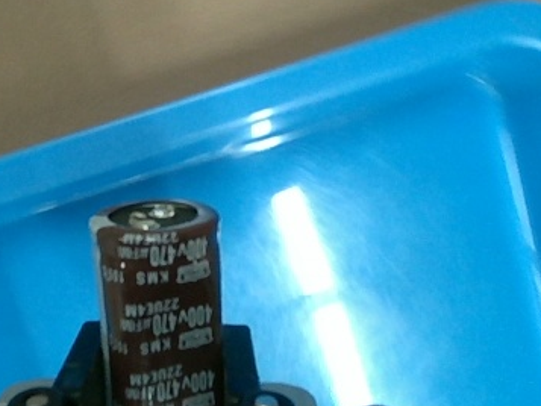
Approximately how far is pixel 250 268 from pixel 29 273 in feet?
0.264

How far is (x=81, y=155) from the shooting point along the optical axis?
0.565ft

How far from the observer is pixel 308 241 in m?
0.222

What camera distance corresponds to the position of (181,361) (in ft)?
0.428

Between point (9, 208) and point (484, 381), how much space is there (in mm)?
191

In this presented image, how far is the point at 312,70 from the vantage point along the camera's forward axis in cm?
17.9

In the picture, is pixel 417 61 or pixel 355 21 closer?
pixel 417 61

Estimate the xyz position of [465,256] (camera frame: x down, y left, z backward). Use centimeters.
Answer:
(2.0, -7.3, -23.4)

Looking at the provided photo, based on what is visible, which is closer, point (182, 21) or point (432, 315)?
point (182, 21)

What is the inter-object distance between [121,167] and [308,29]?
8.3 centimetres

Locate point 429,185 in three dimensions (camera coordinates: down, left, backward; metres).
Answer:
(-0.007, -0.058, -0.226)

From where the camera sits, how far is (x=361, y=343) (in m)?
0.234

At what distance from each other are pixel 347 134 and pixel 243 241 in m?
0.055

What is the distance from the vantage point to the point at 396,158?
0.221 meters

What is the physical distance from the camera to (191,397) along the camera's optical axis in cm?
13.3

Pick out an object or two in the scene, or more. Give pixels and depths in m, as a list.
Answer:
- capacitor (158, 332): 0.127 m

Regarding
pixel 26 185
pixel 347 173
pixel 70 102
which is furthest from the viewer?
pixel 347 173

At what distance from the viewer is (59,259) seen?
207 mm
